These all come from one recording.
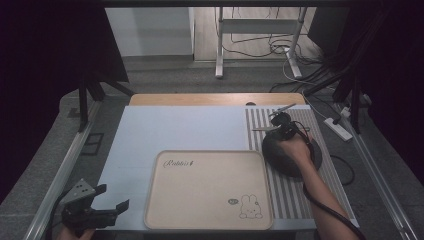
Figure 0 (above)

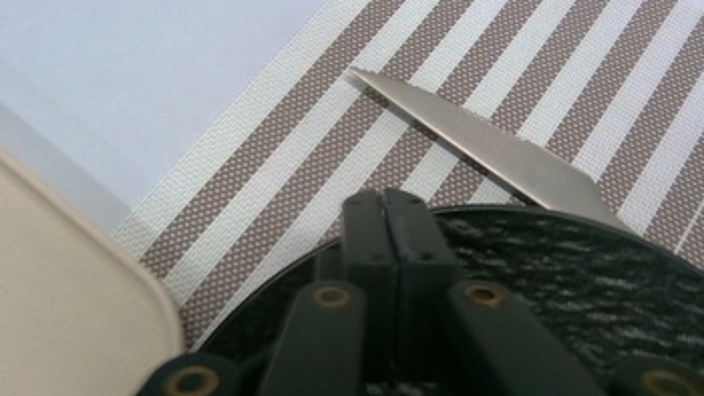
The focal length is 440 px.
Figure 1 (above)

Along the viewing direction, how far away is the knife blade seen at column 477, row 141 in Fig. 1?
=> 16.3 cm.
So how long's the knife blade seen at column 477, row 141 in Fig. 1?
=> 11.7 cm.
